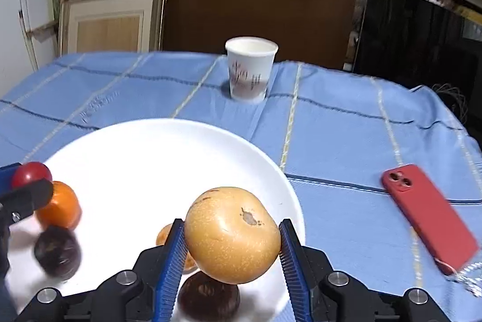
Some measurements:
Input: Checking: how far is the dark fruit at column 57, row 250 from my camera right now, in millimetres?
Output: 172mm.
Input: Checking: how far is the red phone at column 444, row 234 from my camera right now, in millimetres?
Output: 221mm.
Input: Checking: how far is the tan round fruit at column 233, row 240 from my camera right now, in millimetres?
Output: 97mm.
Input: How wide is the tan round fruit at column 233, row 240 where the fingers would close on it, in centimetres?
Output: 3.5cm.
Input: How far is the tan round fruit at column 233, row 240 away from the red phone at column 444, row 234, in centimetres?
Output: 26.2cm.
